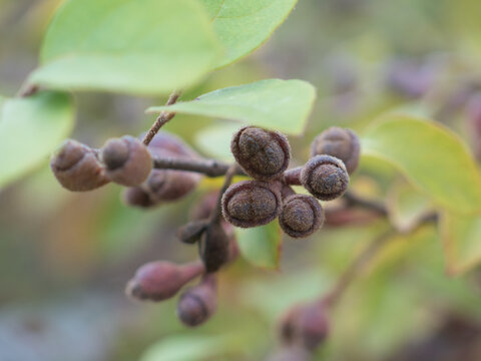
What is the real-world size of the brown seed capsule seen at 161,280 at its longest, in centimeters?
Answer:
1.3 cm
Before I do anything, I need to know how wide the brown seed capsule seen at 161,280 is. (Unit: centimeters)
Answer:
0.6 cm
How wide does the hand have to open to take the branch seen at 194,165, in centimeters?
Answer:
0.2 cm
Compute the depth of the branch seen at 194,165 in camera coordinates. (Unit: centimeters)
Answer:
15.0 cm
